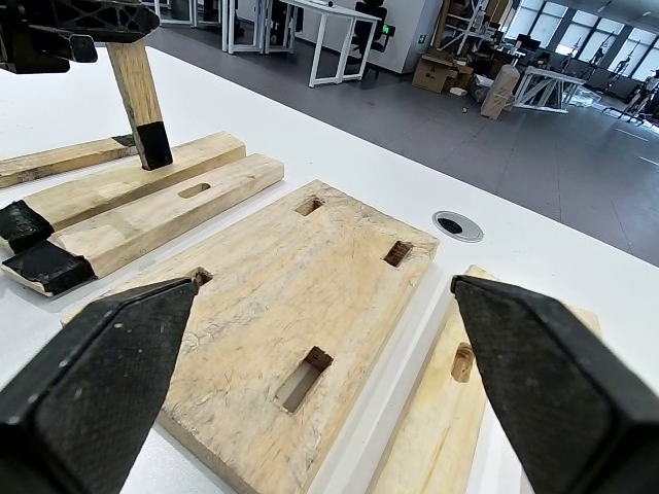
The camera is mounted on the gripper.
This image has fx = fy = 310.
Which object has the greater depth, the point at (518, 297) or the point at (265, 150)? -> The point at (265, 150)
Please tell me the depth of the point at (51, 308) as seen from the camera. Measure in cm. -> 18.6 centimeters
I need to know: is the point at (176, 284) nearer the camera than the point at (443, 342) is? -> Yes
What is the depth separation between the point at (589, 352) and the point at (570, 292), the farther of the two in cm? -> 25.5 centimeters
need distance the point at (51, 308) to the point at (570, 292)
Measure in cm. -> 42.4 centimeters
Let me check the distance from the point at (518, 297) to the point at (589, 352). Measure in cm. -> 1.8 centimeters
